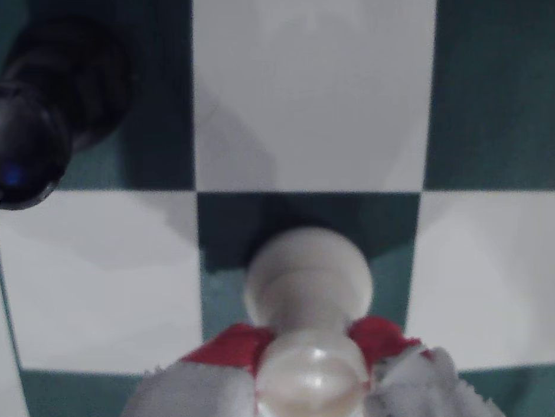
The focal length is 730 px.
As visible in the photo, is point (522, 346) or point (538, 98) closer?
point (538, 98)

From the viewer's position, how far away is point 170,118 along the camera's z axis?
11.1 centimetres

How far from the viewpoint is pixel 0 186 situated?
3.05 inches

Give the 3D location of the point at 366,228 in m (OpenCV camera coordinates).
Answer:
(0.015, 0.003, 0.120)

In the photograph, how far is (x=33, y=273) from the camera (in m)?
0.121

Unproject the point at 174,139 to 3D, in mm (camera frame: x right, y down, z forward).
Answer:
(-16, -11, 112)

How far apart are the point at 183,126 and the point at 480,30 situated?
48mm

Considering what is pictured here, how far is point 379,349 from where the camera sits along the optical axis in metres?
0.099

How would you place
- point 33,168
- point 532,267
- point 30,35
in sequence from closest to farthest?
point 33,168 < point 30,35 < point 532,267

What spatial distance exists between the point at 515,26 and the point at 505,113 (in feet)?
0.047

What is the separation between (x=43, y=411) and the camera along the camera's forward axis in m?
0.134

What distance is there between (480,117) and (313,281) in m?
0.037

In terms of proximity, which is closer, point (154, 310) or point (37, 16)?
point (37, 16)

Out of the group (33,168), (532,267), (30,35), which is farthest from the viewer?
(532,267)

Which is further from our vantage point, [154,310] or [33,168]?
[154,310]

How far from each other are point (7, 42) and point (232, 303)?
0.058 meters

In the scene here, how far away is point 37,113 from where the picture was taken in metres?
0.076

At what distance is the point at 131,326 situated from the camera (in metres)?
0.126

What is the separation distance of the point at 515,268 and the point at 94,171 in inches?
2.93

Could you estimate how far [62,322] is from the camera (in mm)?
126

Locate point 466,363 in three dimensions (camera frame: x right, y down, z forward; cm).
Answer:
(3.6, 3.0, 13.2)

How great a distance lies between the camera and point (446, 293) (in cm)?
12.6

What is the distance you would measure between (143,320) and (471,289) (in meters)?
0.058
